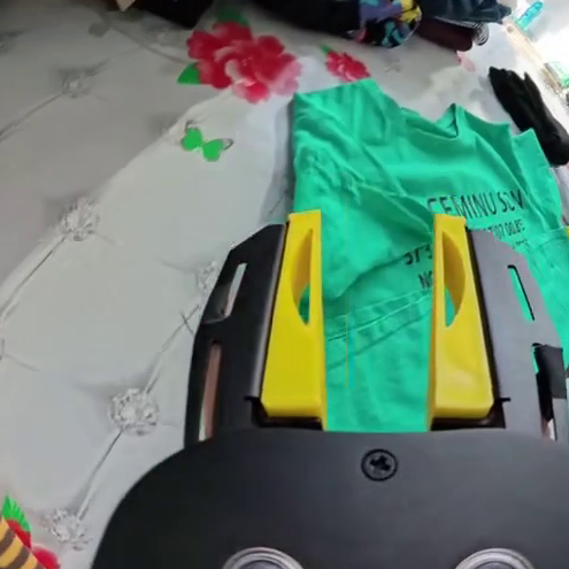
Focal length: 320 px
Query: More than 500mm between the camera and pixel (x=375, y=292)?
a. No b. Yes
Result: a.
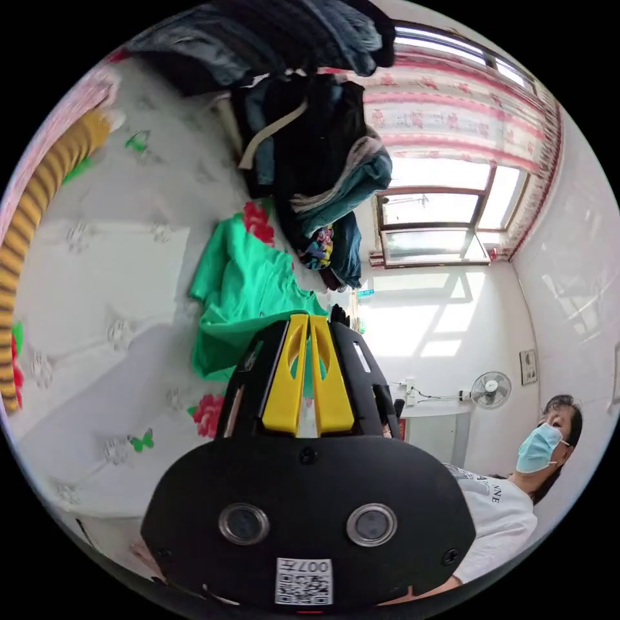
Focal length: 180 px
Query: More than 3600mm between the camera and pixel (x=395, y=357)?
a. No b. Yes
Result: a.
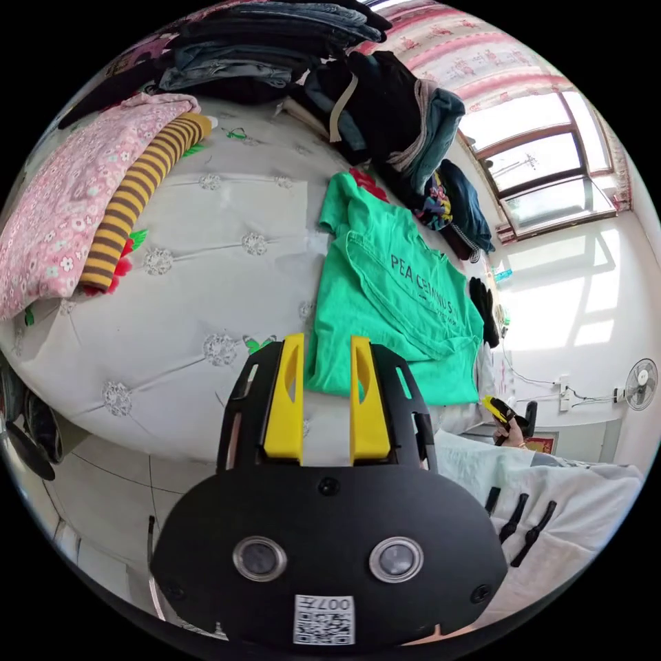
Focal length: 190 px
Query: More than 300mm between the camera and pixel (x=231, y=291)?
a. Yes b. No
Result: b.
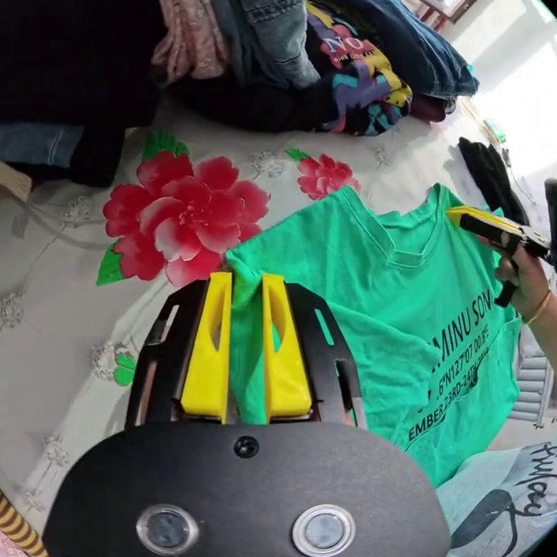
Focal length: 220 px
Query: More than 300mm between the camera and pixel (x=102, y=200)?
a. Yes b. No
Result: b.
